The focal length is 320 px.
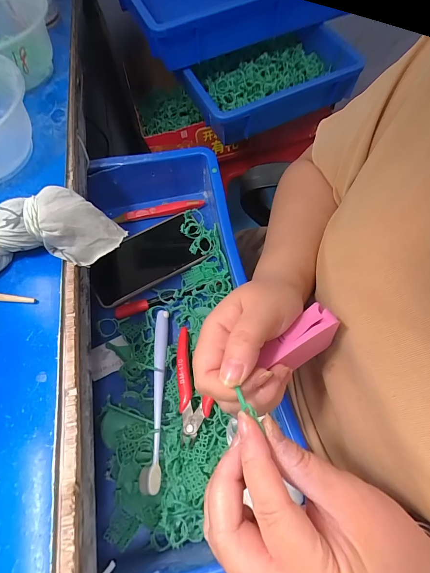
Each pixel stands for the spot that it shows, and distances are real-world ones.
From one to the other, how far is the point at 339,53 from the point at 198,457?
68.9 centimetres

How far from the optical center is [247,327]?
7.25 inches

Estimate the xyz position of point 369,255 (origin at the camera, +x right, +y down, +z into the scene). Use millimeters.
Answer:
(107, -22, 218)

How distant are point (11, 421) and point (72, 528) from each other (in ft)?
0.266

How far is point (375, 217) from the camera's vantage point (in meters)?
0.218

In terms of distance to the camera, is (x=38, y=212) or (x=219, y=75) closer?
(x=38, y=212)

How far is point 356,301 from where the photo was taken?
0.224m

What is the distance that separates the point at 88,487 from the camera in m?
0.236

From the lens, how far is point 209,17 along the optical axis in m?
0.474

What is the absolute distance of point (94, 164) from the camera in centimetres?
38.8

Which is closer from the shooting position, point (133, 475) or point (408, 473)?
point (408, 473)

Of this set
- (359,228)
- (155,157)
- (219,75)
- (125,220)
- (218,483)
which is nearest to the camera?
(218,483)

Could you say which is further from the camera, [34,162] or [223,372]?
[34,162]

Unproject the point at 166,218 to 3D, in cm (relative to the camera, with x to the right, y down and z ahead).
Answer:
(-6.8, -9.5, 44.0)

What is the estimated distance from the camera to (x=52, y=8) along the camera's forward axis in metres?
0.401

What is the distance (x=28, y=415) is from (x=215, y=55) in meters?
0.605

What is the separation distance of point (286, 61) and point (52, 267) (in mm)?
578

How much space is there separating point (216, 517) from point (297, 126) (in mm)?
683

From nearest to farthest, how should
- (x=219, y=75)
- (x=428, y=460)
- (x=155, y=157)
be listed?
1. (x=428, y=460)
2. (x=155, y=157)
3. (x=219, y=75)

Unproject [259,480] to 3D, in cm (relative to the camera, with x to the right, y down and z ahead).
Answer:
(2.0, 8.8, 14.4)

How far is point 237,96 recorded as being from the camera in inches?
22.19

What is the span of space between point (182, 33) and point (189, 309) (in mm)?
443

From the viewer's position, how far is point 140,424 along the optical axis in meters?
0.325
